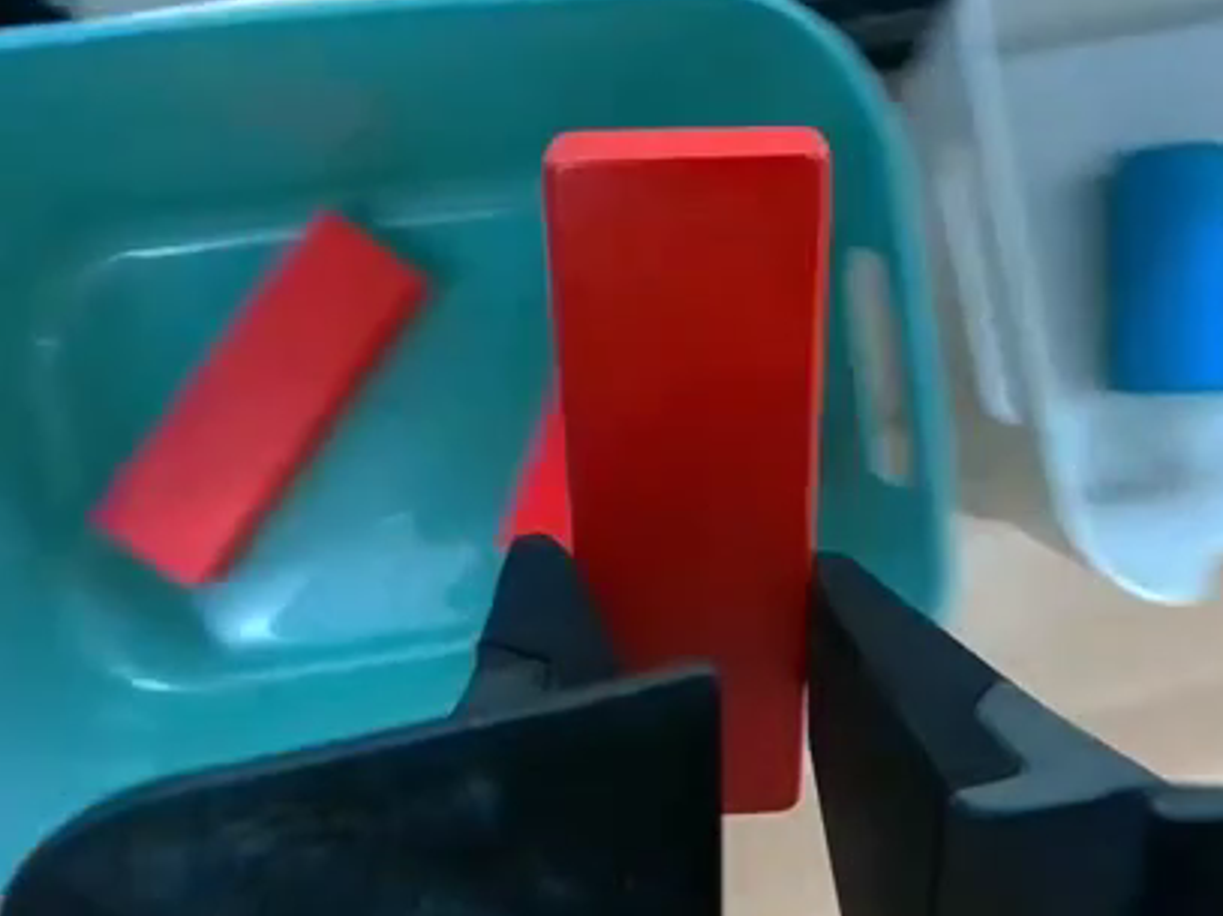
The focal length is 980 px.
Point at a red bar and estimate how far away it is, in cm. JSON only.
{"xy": [686, 205], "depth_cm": 8.2}
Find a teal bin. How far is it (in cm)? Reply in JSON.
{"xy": [31, 190], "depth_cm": 20.4}
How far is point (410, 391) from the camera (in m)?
0.24
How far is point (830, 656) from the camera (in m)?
0.09
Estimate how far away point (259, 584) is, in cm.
23.8
